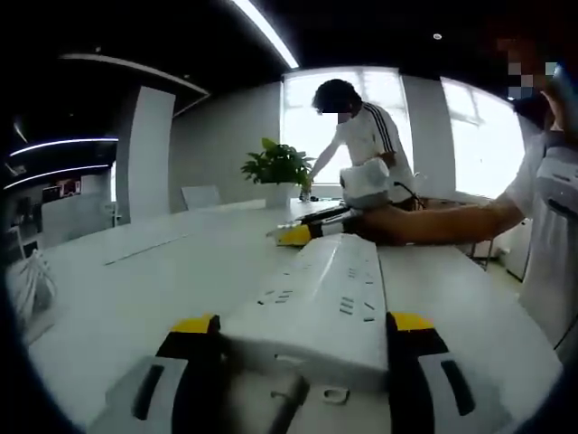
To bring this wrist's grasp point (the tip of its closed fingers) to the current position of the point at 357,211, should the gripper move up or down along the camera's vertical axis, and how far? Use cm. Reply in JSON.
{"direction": "up", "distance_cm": 7.4}

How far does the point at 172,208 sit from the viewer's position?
2.76 metres

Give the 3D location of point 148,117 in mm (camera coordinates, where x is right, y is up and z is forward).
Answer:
(-2058, 1500, 1740)

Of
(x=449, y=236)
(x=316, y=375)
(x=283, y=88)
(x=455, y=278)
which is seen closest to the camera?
(x=316, y=375)

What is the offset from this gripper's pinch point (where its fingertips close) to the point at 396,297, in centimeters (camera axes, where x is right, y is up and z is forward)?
(9.6, -1.7, 3.1)

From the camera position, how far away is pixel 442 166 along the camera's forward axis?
185.7 centimetres

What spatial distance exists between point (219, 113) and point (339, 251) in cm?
295.8

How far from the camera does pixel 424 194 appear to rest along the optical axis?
200.0 centimetres

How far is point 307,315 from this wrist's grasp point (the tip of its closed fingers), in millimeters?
35

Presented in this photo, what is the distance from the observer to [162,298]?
14.4cm

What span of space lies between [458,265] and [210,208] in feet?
3.77

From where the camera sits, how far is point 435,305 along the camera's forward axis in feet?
0.42

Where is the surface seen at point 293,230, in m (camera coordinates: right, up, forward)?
(-0.006, -0.006, 0.305)

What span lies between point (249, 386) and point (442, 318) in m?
0.15

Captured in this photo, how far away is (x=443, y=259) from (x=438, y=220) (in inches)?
3.63

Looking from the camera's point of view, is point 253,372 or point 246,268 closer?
point 253,372

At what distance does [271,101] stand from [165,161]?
171.6 centimetres

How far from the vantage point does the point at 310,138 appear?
221.5 cm

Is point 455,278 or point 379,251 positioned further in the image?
point 379,251

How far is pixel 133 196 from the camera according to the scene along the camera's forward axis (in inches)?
69.54

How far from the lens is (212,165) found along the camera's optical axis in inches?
97.76

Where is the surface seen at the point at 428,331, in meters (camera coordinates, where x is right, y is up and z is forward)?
(0.067, -0.053, 0.069)

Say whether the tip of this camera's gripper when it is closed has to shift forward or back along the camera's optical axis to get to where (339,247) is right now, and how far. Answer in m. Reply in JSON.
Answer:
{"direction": "forward", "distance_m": 0.089}

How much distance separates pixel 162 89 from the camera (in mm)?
1739

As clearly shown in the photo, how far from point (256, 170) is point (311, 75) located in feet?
6.92

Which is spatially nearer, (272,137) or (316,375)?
(316,375)

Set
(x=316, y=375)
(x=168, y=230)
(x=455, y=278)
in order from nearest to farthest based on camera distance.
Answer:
(x=316, y=375) → (x=455, y=278) → (x=168, y=230)
